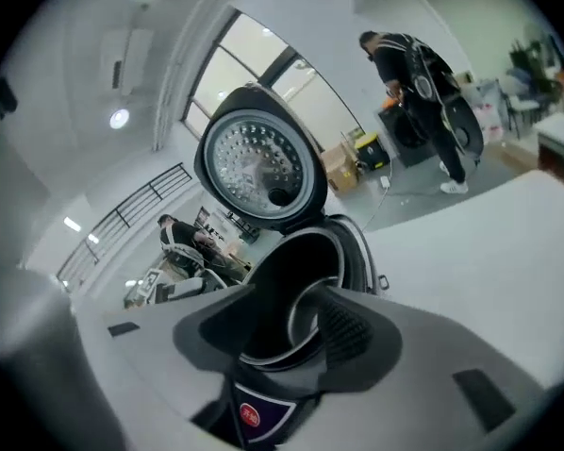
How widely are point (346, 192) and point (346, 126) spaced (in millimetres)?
1332

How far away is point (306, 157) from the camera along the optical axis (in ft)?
0.70

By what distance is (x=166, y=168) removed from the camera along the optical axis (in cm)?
400.9

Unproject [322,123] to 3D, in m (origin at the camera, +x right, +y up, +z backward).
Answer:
(0.782, 2.019, -2.348)

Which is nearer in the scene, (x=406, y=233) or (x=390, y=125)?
(x=406, y=233)

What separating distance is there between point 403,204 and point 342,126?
198.1 centimetres

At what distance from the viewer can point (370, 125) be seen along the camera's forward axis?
1.86 m

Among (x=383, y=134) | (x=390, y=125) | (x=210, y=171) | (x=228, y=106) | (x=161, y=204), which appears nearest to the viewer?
(x=228, y=106)

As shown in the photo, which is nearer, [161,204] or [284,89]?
[284,89]

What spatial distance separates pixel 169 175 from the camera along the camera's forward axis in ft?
13.25

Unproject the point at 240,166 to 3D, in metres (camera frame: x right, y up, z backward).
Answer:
(-0.084, 0.118, -0.268)

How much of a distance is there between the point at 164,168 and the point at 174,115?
1841mm

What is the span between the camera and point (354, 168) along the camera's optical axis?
222.6 centimetres

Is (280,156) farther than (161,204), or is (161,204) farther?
(161,204)

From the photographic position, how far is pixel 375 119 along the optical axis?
1735mm

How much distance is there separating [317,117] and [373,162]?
141.6 cm

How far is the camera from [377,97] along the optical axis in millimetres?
1478

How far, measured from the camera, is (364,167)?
2.17 m

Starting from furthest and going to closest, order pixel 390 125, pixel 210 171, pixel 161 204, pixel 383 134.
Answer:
pixel 161 204 > pixel 383 134 > pixel 390 125 > pixel 210 171

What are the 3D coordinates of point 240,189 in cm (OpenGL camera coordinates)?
(-9.5, 8.1, -30.7)

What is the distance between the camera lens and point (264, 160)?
0.806ft

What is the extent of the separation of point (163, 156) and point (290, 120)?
625.9cm

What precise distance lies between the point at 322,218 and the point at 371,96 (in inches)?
107.64
